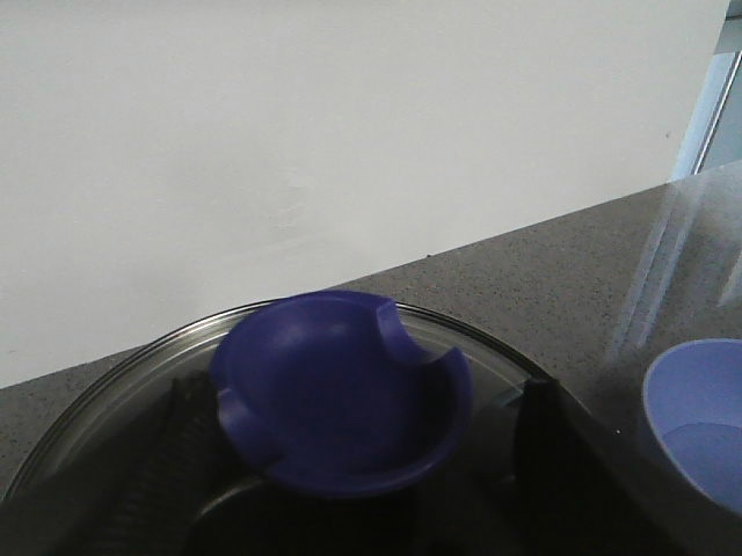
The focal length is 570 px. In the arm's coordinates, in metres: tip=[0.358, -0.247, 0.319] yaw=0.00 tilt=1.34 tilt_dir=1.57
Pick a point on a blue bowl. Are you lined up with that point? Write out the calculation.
Blue bowl: pixel (336, 405)
Spot straight below the gripper: (367, 444)
Error right in the image ≈ -0.007 m
Error up in the image ≈ 0.010 m
Image right, in the arm's axes = (cos(yaw), sin(yaw)) = (cos(0.00), sin(0.00)) = (1.000, 0.000)
Image up, in the arm's axes = (-sin(yaw), cos(yaw)) = (0.000, 1.000)
Move = error right × image right + error up × image up = -0.007 × (1.000, 0.000) + 0.010 × (0.000, 1.000) = (-0.007, 0.010) m
Goal = tip + move = (0.358, -0.247) + (-0.007, 0.010) = (0.351, -0.237) m
Distance to move = √((-0.007)² + 0.010²) = 0.012 m
Lined up (within 0.02 m)? 0.012 < 0.02, so yes
